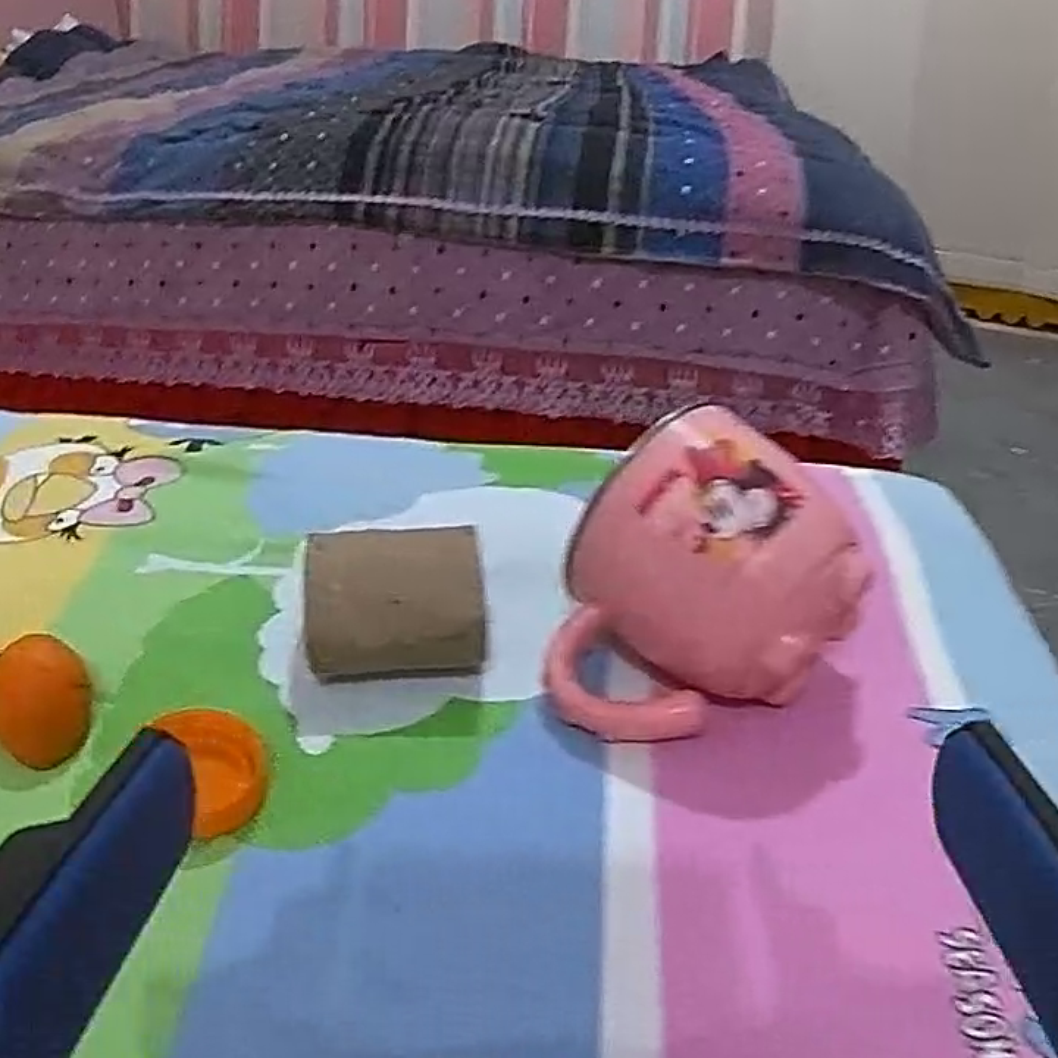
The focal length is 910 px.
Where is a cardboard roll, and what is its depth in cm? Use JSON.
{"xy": [391, 597], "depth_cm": 26.3}
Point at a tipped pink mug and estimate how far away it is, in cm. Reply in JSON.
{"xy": [711, 589], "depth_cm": 24.4}
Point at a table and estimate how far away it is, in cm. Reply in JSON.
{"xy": [440, 1045], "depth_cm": 16.9}
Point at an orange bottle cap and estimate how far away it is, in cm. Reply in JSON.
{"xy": [215, 766], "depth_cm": 23.0}
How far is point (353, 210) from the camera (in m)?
0.980
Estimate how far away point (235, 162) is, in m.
1.014
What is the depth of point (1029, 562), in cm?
126.6
